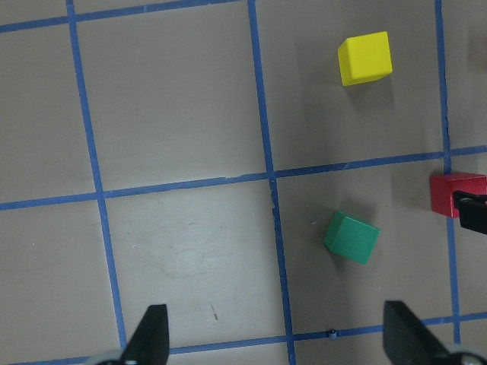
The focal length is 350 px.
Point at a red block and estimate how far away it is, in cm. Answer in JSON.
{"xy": [444, 185], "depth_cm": 45.2}
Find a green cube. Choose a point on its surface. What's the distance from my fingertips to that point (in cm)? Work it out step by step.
Where the fingertips would meet: at (272, 310), depth ≈ 16.0 cm
Green cube: at (351, 239), depth ≈ 45.2 cm
Forward = object depth − fingertip depth = 45.2 − 16.0 = 29.2 cm
Right of the fingertips ≈ 12.2 cm
Down from the fingertips ≈ 1.5 cm
Straight-line distance = √(forward² + right² + down²) = √(29.2² + 12.2² + 1.5²) = 31.7 cm
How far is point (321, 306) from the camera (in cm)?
50.6
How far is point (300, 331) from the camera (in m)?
0.510
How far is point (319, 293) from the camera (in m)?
0.504
